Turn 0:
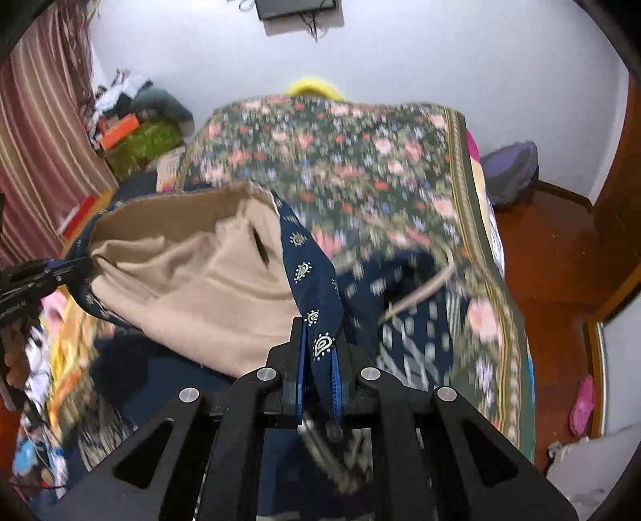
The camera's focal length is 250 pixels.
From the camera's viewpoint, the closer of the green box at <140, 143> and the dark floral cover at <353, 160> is the dark floral cover.
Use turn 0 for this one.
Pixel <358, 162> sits 493 mm from the camera.
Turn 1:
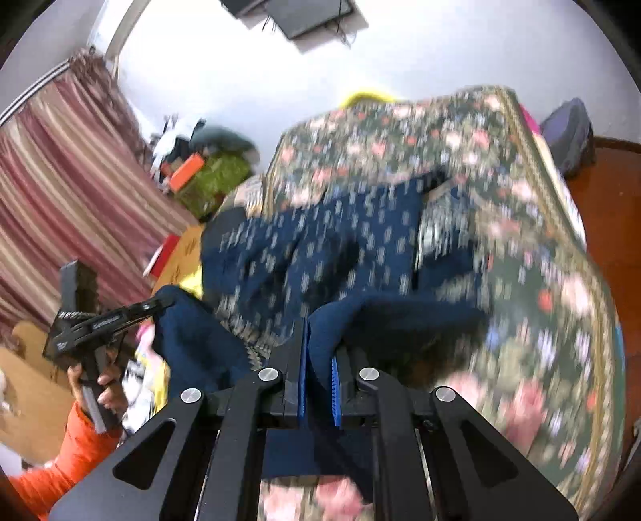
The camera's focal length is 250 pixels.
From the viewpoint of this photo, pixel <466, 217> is 238 mm away.
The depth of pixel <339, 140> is 602 mm.
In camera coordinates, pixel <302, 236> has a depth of 341 mm.
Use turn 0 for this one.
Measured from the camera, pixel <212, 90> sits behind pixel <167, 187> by 585 mm.
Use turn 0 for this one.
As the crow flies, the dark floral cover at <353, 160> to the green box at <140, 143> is 1435 mm.
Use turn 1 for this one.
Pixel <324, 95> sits 1184 mm from the camera.
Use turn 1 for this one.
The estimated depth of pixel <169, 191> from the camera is 1569 mm.
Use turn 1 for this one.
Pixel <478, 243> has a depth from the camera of 234 mm.
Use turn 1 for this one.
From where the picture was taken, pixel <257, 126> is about 1477 mm away.
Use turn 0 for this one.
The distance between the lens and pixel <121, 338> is 170 mm.
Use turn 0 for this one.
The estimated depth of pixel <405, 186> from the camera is 446 mm.
